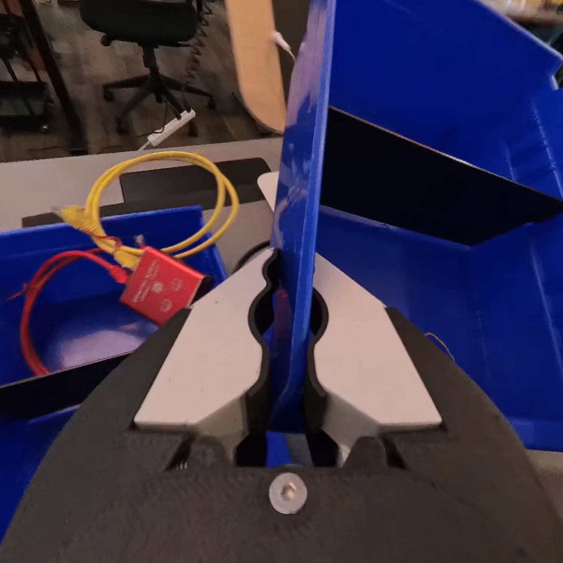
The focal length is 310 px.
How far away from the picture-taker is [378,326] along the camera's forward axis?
0.284 ft

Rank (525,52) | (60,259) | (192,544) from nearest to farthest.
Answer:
1. (192,544)
2. (525,52)
3. (60,259)

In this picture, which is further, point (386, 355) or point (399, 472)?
point (386, 355)

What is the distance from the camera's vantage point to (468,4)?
212mm

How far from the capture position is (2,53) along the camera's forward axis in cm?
136.9

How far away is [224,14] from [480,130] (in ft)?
13.878

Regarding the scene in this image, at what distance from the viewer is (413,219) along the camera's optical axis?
0.232 metres

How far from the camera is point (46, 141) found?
164.6 cm

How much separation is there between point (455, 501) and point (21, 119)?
2.195 meters

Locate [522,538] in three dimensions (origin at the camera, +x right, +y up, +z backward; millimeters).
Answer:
(37, -40, -46)

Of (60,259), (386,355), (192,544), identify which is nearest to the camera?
(192,544)

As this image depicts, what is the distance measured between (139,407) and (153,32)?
1.872 m

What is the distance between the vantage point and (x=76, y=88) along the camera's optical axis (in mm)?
2002

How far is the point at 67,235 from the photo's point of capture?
0.314 m

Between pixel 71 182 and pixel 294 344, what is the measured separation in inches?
21.48

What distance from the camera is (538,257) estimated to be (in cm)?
22.0

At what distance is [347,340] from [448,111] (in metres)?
0.287

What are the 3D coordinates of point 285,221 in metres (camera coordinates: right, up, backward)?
(0.002, 0.027, -0.141)

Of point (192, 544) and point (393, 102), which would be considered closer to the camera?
point (192, 544)

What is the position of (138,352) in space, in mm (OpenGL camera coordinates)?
(-37, -19, -81)

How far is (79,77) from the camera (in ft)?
6.885

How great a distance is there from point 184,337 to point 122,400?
2.1 cm
